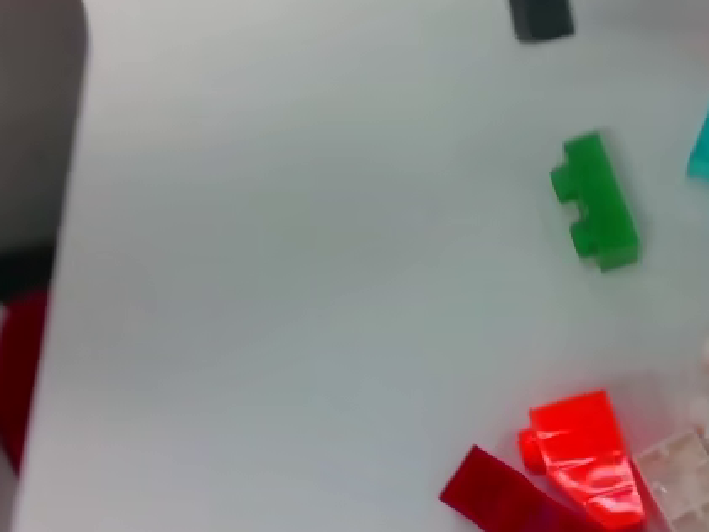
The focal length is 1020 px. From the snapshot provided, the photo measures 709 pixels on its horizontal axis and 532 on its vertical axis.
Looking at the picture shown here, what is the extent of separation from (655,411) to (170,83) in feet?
0.524

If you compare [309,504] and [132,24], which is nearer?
[309,504]

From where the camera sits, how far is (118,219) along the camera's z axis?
0.925 ft

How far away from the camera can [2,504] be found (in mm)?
695

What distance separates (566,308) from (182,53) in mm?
131

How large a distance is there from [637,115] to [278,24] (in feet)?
0.340

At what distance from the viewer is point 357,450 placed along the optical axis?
0.248m

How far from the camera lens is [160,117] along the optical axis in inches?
11.45

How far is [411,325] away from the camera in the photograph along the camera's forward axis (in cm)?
25.7

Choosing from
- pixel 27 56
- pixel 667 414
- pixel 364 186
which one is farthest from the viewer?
pixel 27 56

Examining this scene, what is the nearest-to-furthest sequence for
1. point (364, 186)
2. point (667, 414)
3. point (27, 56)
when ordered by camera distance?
point (667, 414)
point (364, 186)
point (27, 56)

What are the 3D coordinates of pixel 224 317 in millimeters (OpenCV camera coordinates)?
(-33, 13, 267)

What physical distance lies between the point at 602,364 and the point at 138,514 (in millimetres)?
119

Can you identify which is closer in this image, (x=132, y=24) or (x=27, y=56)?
(x=132, y=24)

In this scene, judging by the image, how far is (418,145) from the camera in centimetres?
27.3

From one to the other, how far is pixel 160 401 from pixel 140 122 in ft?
0.264

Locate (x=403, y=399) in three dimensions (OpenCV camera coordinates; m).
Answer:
(0.012, 0.033, 0.251)

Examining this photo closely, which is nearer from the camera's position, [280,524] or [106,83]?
[280,524]

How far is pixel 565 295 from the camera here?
9.92 inches

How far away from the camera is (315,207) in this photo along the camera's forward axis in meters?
0.273

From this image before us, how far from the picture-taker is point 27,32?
70.2cm

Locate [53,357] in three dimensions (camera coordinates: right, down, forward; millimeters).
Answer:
(-78, 24, 272)
